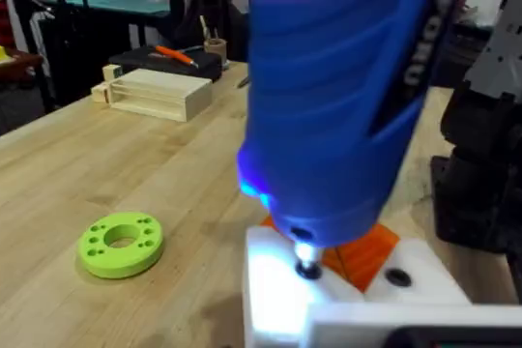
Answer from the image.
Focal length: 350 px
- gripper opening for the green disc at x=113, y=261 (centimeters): 8.8
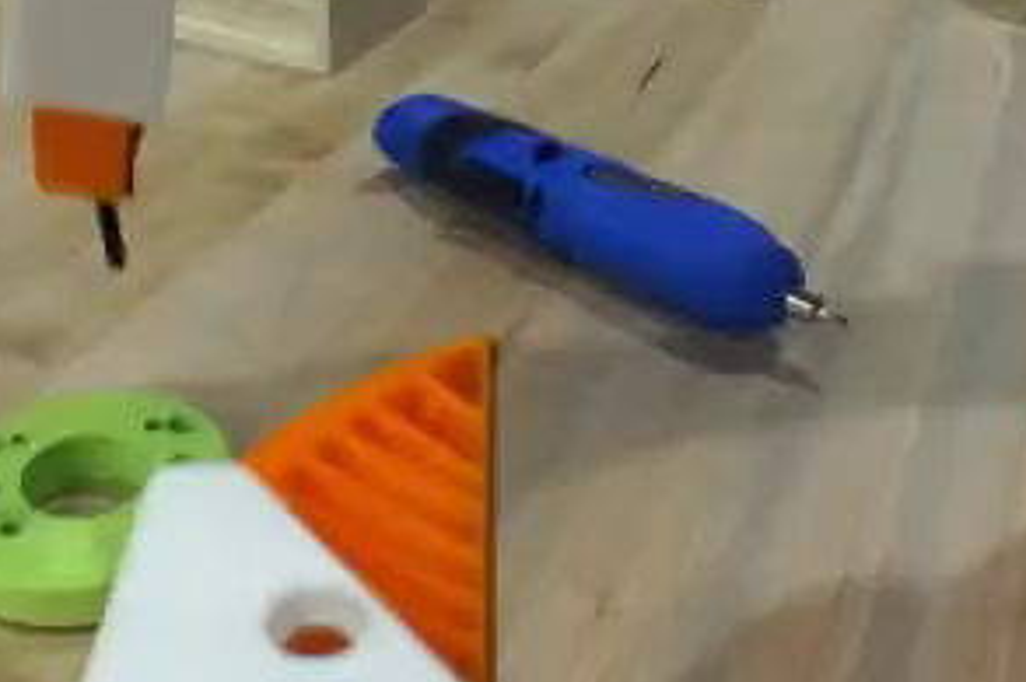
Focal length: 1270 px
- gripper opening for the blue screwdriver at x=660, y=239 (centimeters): 4.4
